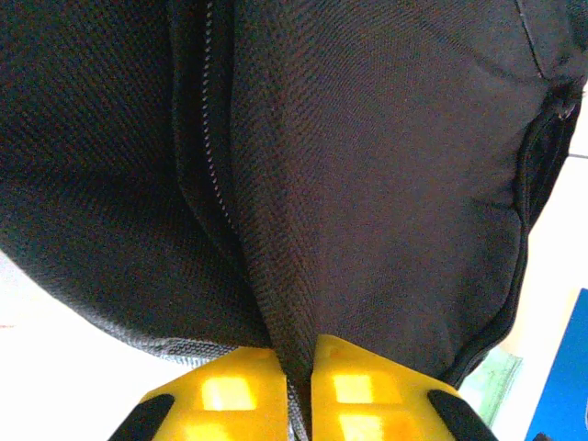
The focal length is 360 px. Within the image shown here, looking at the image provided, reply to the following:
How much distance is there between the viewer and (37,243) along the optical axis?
0.241 ft

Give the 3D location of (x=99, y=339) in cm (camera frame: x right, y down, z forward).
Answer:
(-5.7, 3.6, 10.5)

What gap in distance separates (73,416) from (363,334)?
0.380 feet

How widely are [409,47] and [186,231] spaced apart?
0.10m

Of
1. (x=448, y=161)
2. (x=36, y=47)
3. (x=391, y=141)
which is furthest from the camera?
(x=448, y=161)

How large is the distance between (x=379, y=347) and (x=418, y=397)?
0.13 m

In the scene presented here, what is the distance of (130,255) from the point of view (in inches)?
3.29

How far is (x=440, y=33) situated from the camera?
144 mm

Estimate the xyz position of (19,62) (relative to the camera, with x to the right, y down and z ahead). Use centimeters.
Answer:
(-5.0, -2.8, 6.4)

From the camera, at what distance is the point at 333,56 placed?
0.314ft

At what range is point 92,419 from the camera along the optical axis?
0.366 ft

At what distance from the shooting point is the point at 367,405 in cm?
6.1

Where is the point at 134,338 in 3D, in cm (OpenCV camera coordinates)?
(-3.8, 2.9, 8.5)

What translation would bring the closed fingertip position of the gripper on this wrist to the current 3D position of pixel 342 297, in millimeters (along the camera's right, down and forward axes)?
(18, -2, 56)

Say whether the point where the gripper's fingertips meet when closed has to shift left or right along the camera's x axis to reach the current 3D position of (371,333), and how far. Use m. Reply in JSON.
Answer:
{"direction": "right", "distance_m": 0.036}

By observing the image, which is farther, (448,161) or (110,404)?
(448,161)

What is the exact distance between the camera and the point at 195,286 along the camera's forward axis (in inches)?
3.50

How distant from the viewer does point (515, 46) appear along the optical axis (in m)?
0.20

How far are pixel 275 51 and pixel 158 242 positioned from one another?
5.0 cm

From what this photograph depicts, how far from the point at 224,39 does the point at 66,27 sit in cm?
2.9

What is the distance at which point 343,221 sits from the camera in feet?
0.45

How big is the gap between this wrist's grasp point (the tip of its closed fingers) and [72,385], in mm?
68

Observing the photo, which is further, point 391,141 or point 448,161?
point 448,161

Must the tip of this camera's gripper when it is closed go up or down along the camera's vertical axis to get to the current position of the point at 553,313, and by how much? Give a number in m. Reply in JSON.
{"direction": "down", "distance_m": 0.139}

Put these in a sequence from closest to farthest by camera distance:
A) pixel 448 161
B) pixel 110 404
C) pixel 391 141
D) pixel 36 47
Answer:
pixel 36 47 → pixel 110 404 → pixel 391 141 → pixel 448 161

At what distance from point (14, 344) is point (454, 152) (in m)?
0.20
